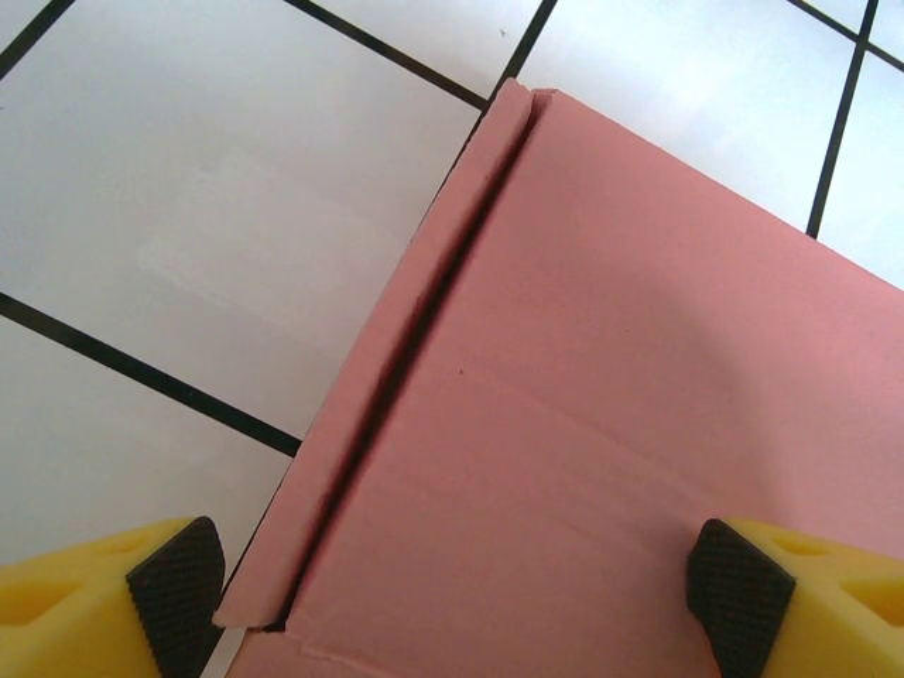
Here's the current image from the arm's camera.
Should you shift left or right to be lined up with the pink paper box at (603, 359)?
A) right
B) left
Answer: A
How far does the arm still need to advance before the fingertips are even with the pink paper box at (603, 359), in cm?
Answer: 1.6cm
